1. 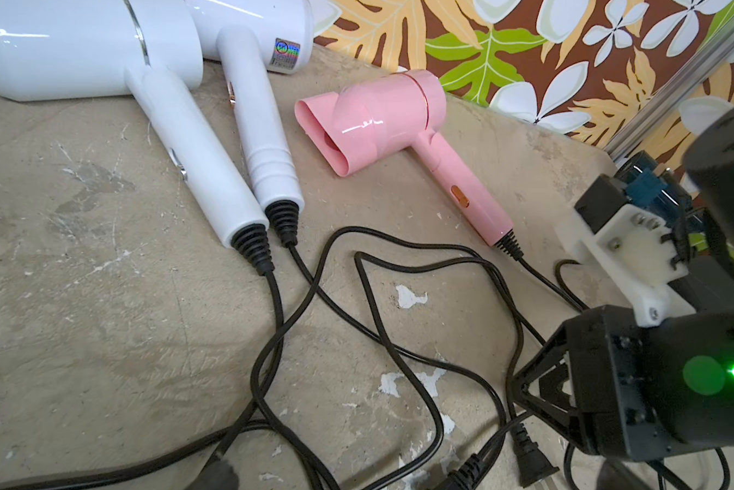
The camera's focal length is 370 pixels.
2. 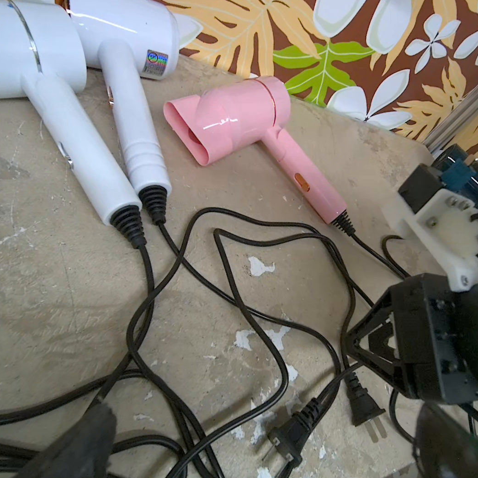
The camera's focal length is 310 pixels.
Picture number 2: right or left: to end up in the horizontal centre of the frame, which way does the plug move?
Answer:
Left
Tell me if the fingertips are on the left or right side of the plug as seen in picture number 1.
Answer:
Left
